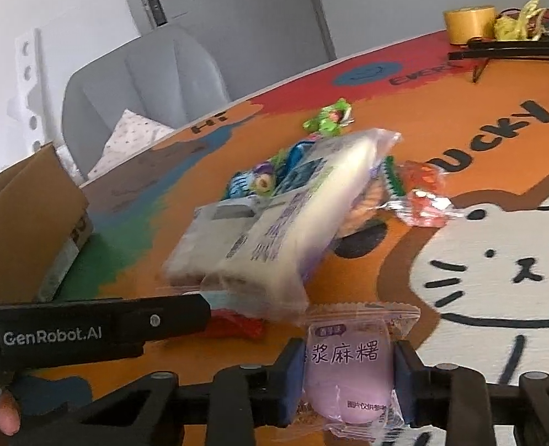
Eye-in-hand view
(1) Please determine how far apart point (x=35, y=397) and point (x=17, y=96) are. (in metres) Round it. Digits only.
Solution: 1.90
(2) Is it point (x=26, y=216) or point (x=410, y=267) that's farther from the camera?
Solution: point (x=26, y=216)
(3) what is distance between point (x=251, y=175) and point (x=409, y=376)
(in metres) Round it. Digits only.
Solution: 0.22
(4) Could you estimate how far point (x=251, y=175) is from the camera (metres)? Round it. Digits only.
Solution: 0.30
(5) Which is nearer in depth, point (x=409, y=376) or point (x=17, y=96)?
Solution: point (x=409, y=376)
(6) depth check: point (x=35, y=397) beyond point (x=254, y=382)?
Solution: yes
